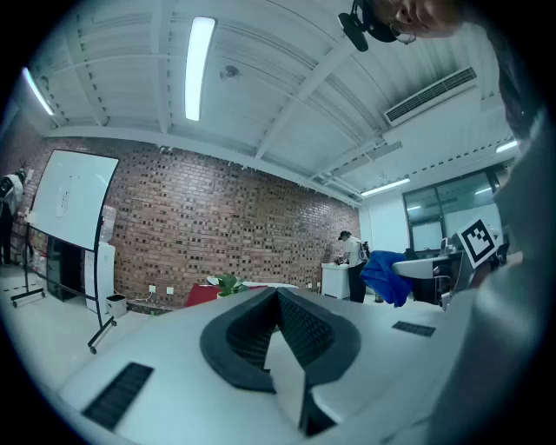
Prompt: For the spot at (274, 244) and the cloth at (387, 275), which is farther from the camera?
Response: spot at (274, 244)

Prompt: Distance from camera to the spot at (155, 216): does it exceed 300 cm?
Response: Nope.

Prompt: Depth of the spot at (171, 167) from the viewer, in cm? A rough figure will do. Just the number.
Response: 178

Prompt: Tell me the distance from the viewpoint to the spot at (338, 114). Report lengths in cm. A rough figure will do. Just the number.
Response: 171

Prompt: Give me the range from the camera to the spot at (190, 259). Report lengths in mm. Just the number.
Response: 1720

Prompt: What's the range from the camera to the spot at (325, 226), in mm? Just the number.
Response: 3274

